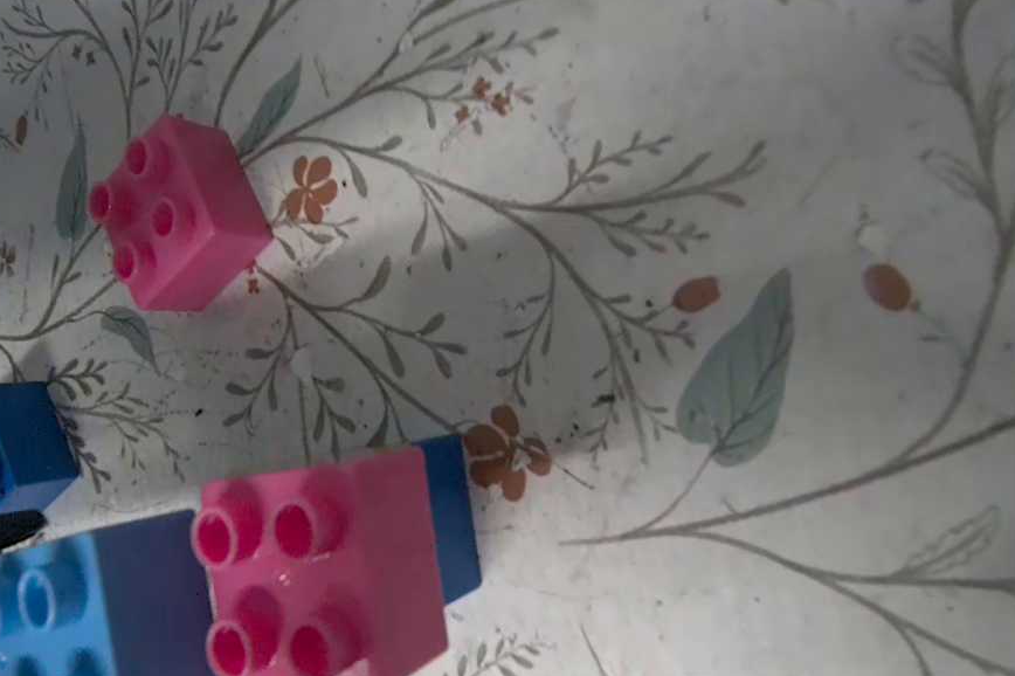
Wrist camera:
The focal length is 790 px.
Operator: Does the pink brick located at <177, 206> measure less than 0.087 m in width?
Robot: yes
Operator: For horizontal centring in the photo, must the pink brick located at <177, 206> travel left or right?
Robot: right
